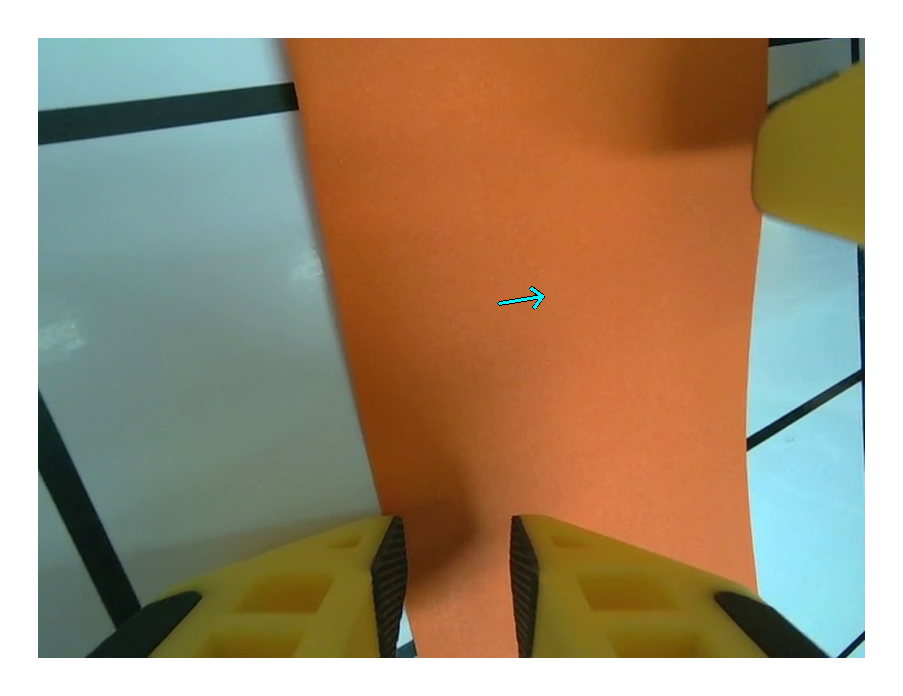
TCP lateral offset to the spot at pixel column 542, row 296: right: 1.7 centimeters
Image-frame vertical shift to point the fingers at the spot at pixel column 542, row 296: up
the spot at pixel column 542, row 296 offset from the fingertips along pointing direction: 2.7 centimeters
